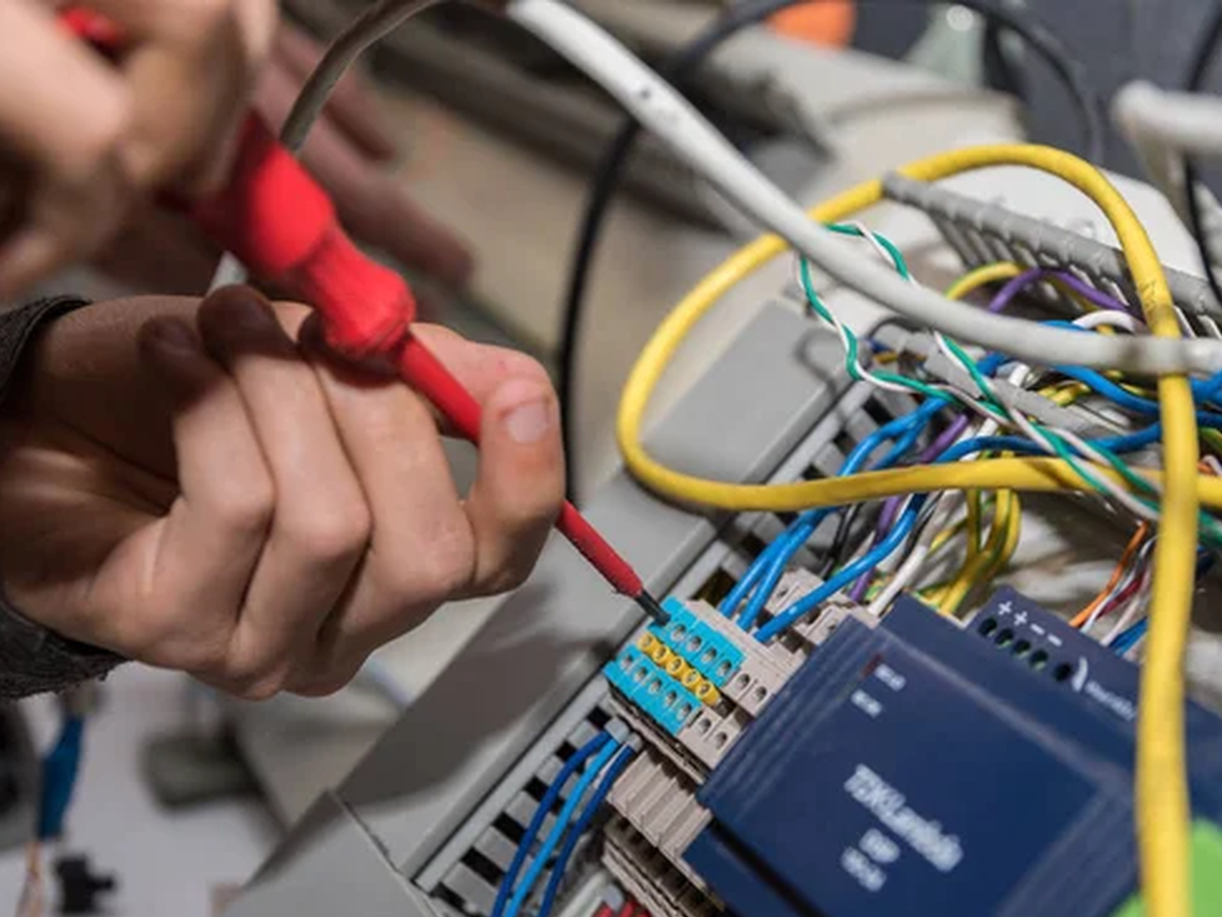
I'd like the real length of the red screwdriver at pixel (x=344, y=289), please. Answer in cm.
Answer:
19.5 cm
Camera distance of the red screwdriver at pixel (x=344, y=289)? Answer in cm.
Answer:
41.5 cm
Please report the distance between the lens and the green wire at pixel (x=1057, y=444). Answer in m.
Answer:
0.466 m
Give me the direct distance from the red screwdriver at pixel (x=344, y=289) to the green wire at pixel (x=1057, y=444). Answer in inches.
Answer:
7.4 in
